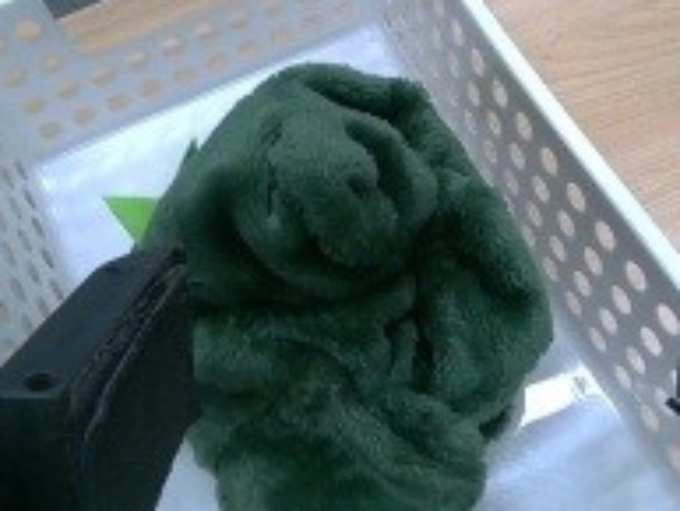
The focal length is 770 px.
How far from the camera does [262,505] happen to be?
20.1cm

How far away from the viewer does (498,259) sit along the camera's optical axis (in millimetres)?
208

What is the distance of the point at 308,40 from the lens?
1.038 ft

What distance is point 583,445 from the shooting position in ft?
0.790

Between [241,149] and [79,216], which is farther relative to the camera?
[79,216]

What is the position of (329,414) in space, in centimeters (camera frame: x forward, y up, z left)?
(20.1, -4.1, 0.3)

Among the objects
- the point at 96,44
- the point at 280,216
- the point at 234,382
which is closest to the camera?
the point at 280,216

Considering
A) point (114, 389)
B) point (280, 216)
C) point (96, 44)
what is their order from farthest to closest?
point (96, 44)
point (280, 216)
point (114, 389)

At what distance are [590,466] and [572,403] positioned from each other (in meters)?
0.020

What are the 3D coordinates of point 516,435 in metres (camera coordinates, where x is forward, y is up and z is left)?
(0.244, -0.058, -0.057)

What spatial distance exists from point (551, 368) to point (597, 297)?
0.116 ft

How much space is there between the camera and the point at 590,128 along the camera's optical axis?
29.6cm

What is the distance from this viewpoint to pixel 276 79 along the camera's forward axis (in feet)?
0.667

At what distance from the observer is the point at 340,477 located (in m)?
0.200

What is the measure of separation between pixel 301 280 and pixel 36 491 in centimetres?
11.7

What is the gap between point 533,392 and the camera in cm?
25.0

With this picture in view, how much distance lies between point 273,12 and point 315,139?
0.453 feet

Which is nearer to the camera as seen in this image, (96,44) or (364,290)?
(364,290)

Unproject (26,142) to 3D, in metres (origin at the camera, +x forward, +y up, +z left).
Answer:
(0.301, 0.044, 0.122)

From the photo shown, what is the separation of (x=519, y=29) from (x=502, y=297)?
0.160 m

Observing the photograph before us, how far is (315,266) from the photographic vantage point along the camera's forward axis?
7.20 inches

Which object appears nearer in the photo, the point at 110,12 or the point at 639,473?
the point at 639,473
